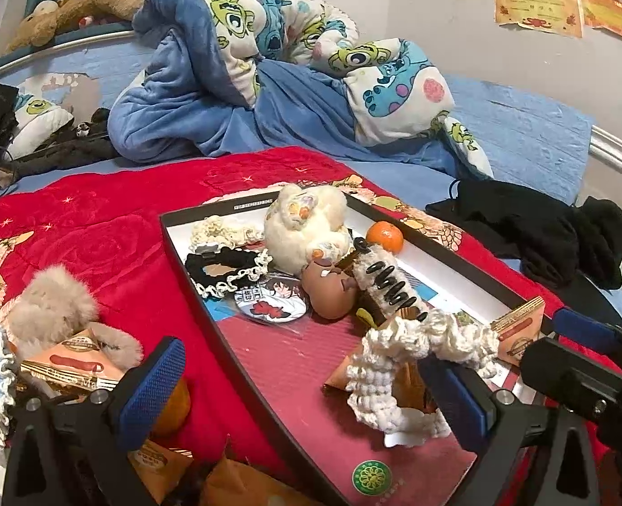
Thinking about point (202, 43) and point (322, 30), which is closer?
point (202, 43)

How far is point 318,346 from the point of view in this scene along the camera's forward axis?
170 millimetres

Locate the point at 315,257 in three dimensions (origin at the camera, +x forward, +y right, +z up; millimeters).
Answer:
(204, 3, -4)

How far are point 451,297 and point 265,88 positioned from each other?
71.8 cm

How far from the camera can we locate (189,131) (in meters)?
0.578

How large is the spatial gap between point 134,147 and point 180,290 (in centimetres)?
48.7

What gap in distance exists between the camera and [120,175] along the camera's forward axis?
41.4 centimetres

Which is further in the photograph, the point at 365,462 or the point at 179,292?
the point at 179,292

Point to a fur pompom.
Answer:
(53, 308)

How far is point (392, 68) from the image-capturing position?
687 mm

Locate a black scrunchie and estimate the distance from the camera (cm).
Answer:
(224, 268), 20.8 cm

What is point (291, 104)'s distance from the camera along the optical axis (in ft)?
2.285

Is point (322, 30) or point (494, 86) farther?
point (322, 30)

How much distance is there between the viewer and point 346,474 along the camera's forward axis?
0.322 ft

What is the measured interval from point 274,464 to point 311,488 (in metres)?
0.026

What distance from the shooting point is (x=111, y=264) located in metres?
0.219

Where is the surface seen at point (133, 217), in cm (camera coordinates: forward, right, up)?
(30.1, -22.8, 4.6)

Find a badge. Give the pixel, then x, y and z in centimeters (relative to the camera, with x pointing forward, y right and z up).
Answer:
(271, 301), at (18.8, -2.7, -3.4)

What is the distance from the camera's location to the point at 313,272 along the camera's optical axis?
0.189 metres

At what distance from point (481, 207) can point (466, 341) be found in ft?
1.456
